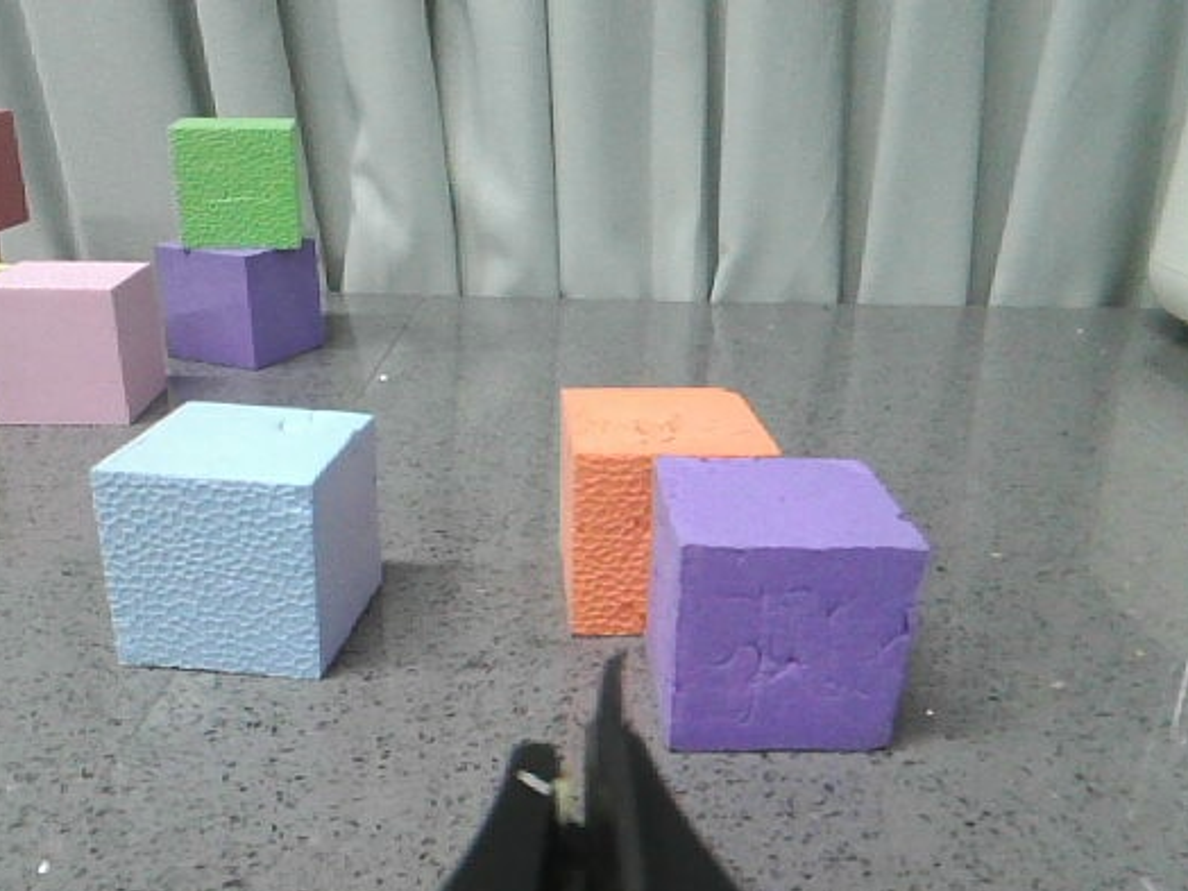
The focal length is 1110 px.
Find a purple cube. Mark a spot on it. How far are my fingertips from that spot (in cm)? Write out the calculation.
Where the fingertips would meet: pixel (588, 824), depth ~ 11.7 cm
Purple cube: pixel (783, 599), depth ~ 26.7 cm
Ahead = object depth - fingertip depth = 26.7 - 11.7 = 15.0 cm
Right of the fingertips ~ 5.0 cm
Down from the fingertips ~ -1.2 cm
Straight-line distance = sqrt(ahead**2 + right**2 + down**2) = sqrt(15.0**2 + 5.0**2 + (-1.2)**2) = 15.9 cm
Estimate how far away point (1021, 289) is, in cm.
75.4
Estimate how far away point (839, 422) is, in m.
0.529
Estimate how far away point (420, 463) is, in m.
0.473
